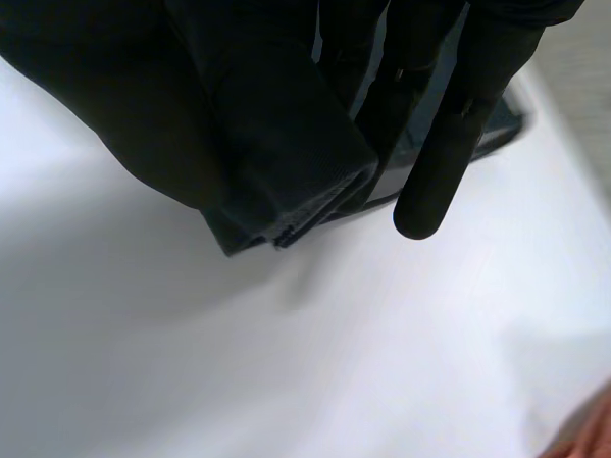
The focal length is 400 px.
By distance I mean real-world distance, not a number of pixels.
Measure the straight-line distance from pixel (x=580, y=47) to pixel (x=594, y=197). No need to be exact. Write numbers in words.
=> Eight inches
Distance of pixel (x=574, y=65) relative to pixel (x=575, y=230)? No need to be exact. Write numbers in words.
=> Nine inches
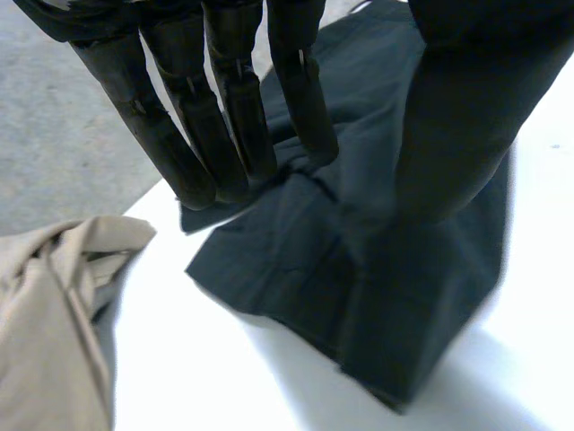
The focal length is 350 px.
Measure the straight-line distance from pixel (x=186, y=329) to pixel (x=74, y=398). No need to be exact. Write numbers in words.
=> Four inches
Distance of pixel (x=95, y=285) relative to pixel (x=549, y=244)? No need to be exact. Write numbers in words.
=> Fifteen inches
